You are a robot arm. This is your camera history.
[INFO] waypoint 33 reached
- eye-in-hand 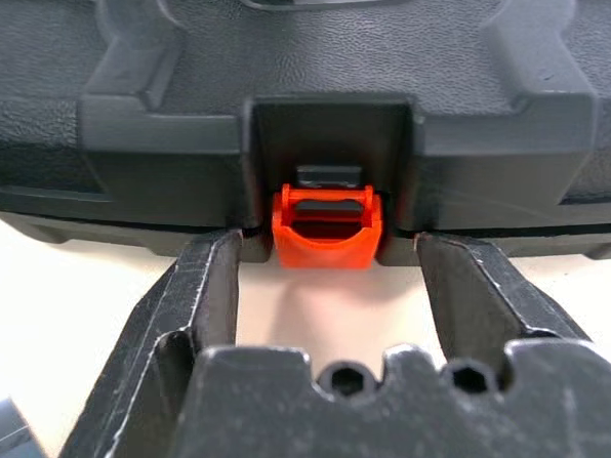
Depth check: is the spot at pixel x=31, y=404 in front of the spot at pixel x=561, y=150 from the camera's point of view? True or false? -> False
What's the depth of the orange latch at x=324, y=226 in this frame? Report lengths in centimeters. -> 10.3
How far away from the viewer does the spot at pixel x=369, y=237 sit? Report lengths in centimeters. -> 10.0
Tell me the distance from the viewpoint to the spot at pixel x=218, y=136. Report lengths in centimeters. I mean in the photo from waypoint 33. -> 8.3
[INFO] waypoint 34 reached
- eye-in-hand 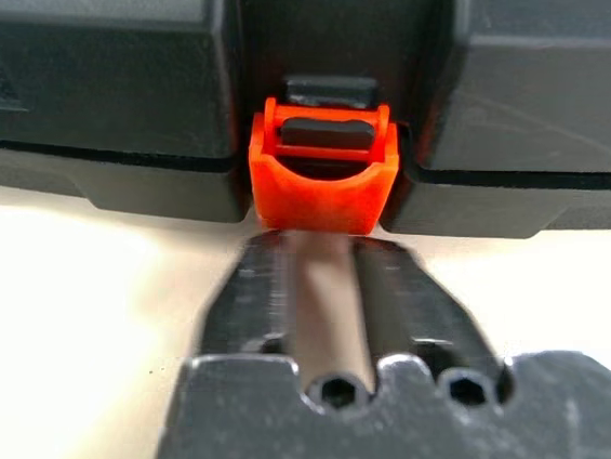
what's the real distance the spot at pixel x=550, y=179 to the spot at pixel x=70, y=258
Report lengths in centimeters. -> 11.3
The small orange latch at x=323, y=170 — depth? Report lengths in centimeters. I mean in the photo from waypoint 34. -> 7.9
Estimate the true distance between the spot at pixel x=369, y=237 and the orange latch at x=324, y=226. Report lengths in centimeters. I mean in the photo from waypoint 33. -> 1.2
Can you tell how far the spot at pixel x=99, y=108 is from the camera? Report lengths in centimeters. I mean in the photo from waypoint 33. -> 8.5
